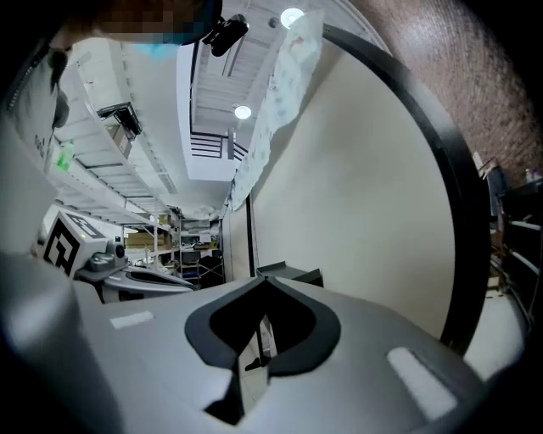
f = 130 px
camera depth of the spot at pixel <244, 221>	99.3 centimetres
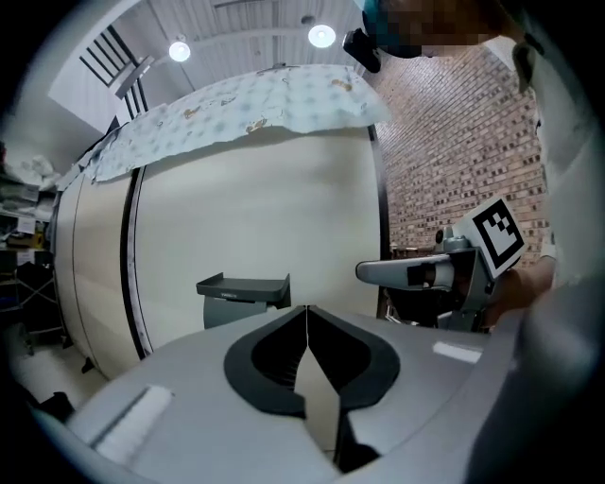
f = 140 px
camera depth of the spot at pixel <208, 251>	34.7 centimetres
